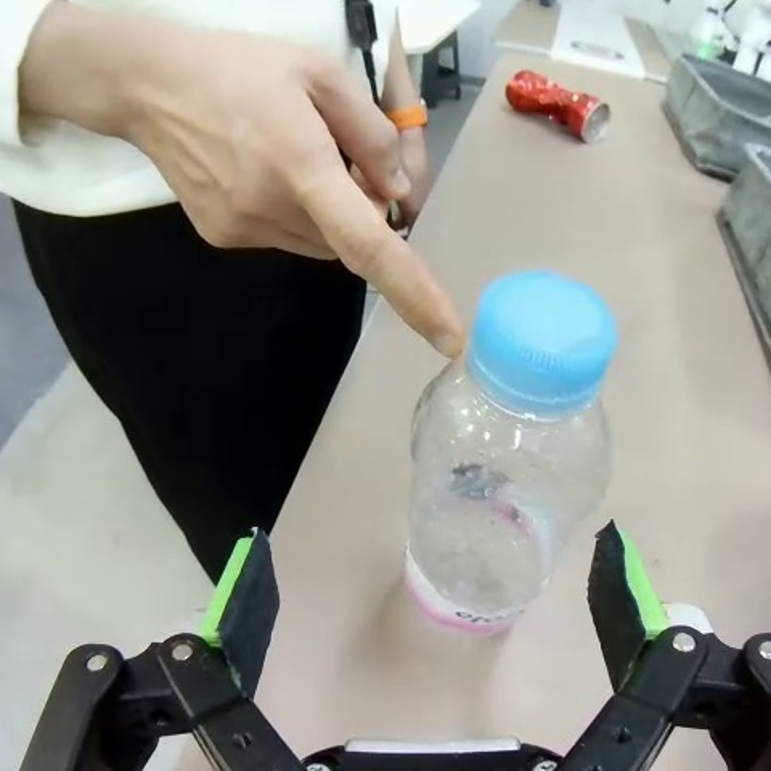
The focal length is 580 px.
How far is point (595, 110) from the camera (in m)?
0.559
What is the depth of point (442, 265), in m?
0.411
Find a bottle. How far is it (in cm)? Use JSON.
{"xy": [511, 466], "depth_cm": 13.7}
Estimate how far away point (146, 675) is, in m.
0.090
